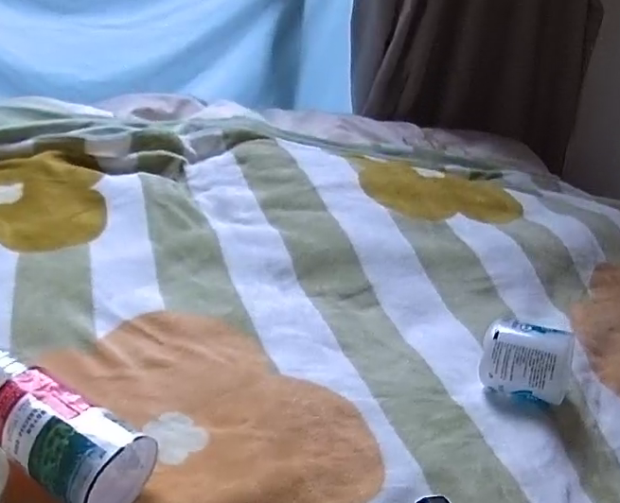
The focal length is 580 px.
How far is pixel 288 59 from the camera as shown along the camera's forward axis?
129.9 cm

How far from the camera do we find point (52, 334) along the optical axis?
17.28 inches

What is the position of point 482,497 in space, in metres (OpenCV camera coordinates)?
(0.126, 0.160, 0.364)

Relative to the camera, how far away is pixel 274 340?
0.48m

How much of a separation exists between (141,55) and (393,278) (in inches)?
32.43

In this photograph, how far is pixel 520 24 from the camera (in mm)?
1251

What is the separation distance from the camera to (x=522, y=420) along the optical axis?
0.45m

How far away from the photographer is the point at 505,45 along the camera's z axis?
128.0 cm

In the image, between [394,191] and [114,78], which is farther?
[114,78]

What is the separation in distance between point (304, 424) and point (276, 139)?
0.52 metres

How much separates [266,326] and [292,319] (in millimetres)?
29

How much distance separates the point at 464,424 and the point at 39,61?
3.491 feet

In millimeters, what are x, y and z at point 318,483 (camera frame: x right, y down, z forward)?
(10, 146, 353)

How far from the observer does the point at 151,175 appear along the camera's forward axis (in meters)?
0.71

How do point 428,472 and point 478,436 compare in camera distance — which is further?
point 478,436

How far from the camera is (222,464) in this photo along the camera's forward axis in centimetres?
35.2

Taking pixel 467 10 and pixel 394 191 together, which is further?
pixel 467 10
